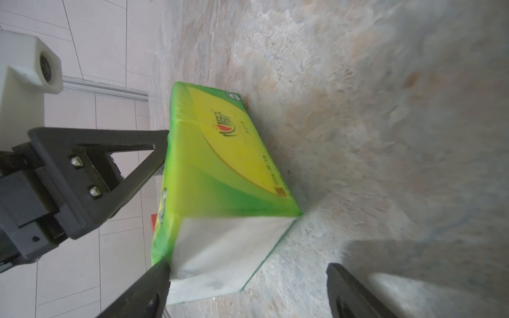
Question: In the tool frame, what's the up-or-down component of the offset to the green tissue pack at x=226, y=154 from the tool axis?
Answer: Up by 4.7cm.

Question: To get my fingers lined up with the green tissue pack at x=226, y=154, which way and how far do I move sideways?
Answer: Left by 1.3cm.

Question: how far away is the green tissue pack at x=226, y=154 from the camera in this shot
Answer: 10.6cm.

